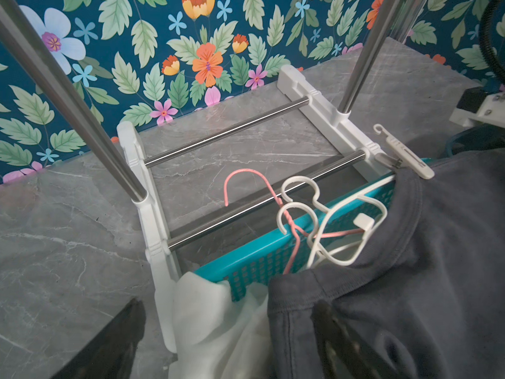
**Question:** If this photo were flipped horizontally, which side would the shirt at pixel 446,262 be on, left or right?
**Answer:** left

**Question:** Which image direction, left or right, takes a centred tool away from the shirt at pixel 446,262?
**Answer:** left

